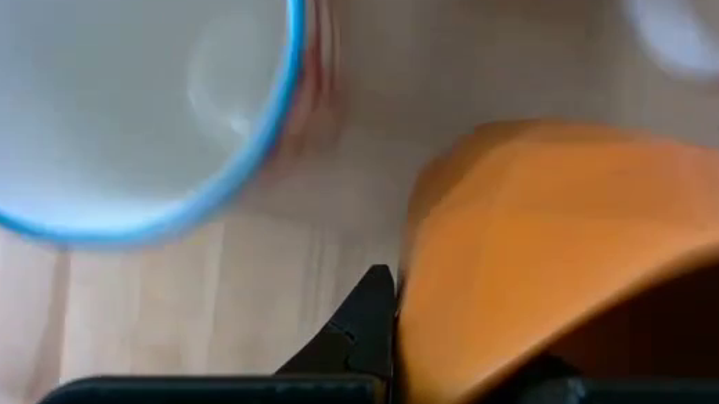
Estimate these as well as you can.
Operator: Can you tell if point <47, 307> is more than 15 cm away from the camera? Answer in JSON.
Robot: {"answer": true}
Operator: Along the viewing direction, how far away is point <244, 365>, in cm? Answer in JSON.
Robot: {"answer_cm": 24.5}
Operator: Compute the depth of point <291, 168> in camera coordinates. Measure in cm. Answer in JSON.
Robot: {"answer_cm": 18.4}
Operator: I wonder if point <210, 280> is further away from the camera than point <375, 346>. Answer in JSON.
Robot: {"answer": true}
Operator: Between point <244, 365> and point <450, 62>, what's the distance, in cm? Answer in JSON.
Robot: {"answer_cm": 18.9}
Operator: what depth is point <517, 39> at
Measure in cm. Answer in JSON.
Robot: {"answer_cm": 16.6}
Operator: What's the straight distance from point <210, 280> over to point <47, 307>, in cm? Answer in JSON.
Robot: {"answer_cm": 10.3}
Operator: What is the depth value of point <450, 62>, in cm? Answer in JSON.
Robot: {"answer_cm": 17.0}
